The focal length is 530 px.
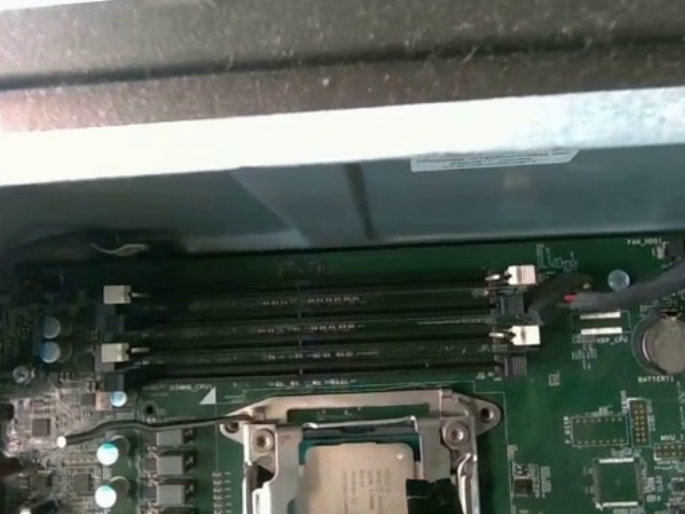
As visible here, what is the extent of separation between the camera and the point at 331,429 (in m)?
0.192

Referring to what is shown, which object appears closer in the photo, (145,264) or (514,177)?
(514,177)

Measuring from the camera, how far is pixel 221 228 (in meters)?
0.184

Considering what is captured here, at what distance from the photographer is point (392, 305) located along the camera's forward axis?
0.647 feet

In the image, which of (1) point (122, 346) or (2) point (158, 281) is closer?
(1) point (122, 346)

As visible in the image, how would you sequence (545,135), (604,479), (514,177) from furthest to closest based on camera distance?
(604,479)
(514,177)
(545,135)

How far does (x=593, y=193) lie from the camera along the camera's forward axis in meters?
0.128

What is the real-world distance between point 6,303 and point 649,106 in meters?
0.232

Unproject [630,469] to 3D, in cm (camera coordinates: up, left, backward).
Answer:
(-7.7, -10.4, -18.5)

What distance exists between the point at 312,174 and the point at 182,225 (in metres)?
0.089

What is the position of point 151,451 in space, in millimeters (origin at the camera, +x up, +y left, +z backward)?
(-73, 71, -200)

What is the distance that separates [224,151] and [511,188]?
8.2 centimetres

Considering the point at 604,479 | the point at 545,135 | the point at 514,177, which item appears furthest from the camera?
the point at 604,479

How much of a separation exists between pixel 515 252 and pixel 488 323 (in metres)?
0.029

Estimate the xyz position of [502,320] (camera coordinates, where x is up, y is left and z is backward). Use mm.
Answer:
(-23, -57, -187)

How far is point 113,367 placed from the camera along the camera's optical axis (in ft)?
0.622

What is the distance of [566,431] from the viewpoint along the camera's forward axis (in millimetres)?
188

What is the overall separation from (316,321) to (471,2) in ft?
0.517

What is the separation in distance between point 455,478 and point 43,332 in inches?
6.33

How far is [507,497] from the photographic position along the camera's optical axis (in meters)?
0.187

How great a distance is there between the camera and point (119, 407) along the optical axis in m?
0.203

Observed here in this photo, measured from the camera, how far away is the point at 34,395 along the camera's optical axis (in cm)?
20.8
